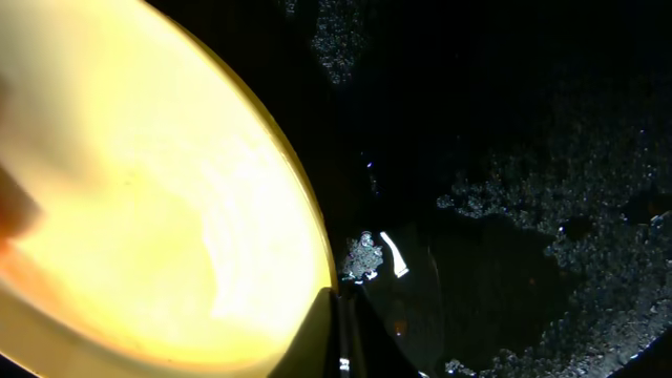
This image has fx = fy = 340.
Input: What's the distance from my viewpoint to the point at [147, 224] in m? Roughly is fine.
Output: 0.12 metres.
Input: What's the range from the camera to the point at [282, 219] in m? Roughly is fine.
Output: 0.11 metres.
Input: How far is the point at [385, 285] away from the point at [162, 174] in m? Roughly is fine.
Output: 0.08 metres.
